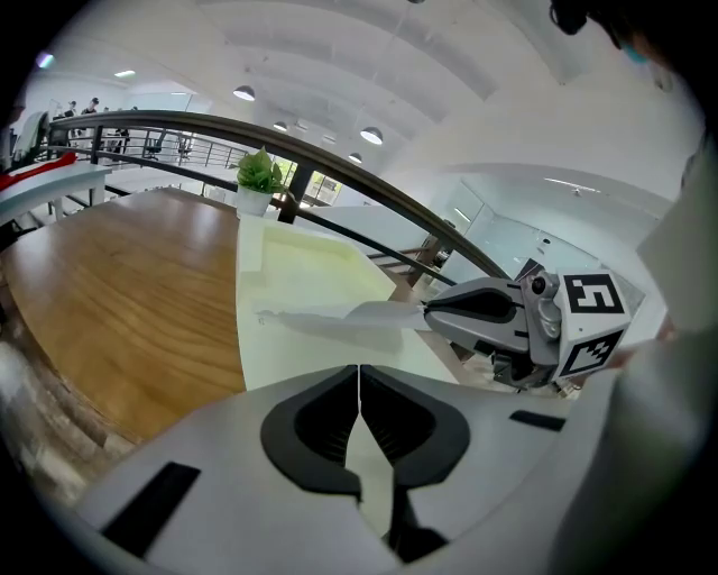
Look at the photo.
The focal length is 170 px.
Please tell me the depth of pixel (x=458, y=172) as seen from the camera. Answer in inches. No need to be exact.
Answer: Estimated at 91 in.
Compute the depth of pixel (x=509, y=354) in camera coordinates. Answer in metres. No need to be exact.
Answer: It's about 0.12 m away.
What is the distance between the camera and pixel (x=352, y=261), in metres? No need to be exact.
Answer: 0.47 m from the camera.
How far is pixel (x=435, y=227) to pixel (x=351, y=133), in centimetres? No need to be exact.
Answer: Close to 558 cm.
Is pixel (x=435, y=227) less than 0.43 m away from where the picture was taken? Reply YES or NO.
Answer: NO.
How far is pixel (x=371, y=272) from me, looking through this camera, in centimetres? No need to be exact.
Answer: About 42 cm from the camera.
